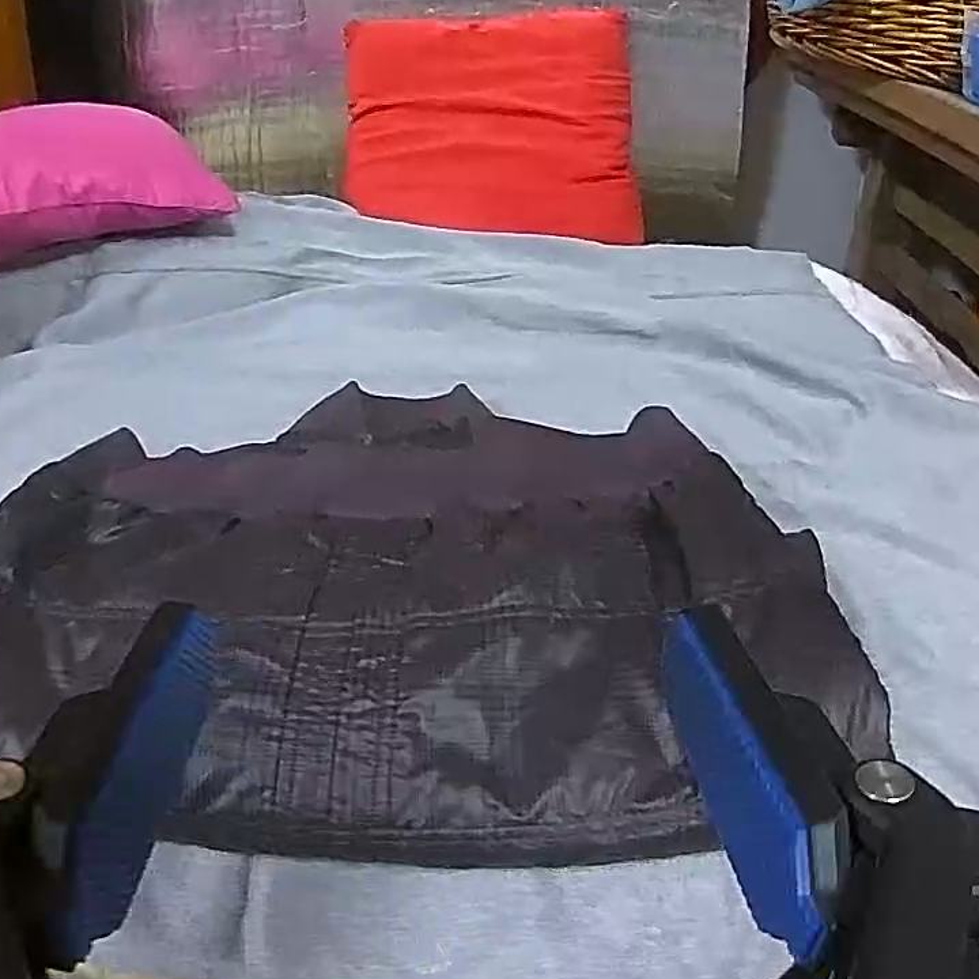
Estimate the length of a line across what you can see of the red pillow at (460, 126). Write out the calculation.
Real span ≈ 39.5 cm
Edge pixels: (348, 126), (630, 126)
Apparent span = 630 - 348 = 282 px
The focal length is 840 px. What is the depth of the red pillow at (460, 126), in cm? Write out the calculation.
Depth = focal length · real span / apparent span = 840 · 39.5 / 282 = 117.7 cm
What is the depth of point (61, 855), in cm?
6.6
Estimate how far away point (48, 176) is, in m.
0.78
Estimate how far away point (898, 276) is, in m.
1.21
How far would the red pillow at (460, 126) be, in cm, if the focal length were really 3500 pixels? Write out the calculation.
Depth = focal length · real span / apparent span = 3500 · 39.5 / 282 = 490.2 cm
